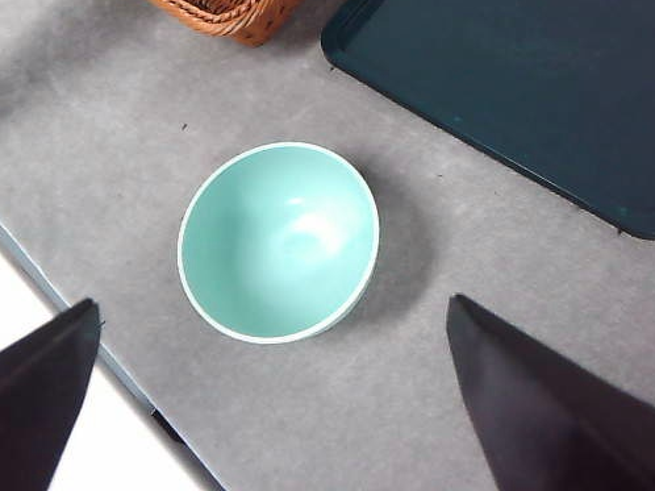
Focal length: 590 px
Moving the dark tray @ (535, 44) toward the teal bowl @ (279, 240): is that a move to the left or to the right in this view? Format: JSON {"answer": "left"}
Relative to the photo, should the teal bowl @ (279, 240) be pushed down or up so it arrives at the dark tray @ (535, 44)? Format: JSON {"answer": "up"}
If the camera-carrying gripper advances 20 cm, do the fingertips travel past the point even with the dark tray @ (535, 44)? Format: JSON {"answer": false}
